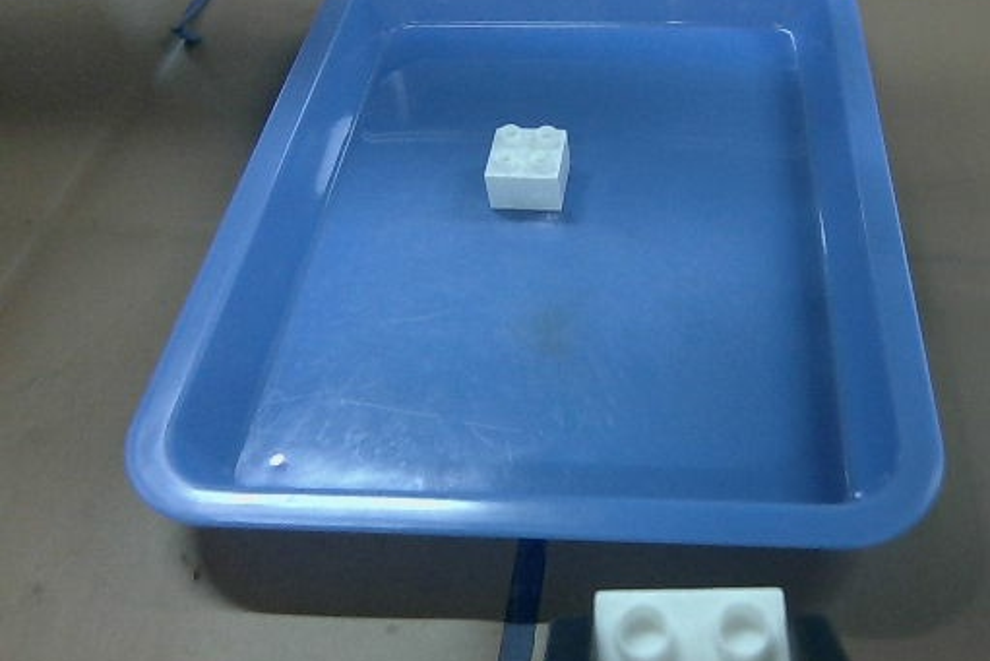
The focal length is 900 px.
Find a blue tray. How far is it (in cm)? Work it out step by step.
Position in the image: (682, 357)
Edge pixels: (220, 234), (903, 254)
Size in pixels = √((903 − 220)² + (254 − 234)²) = 683 px
True size ≈ 26.3 cm
Depth = focal length × true size / size in pixels = 900 × 26.3 / 683 = 34.7 cm
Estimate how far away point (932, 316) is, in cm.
35.8
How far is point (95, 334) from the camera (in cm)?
36.3
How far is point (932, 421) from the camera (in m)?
0.29
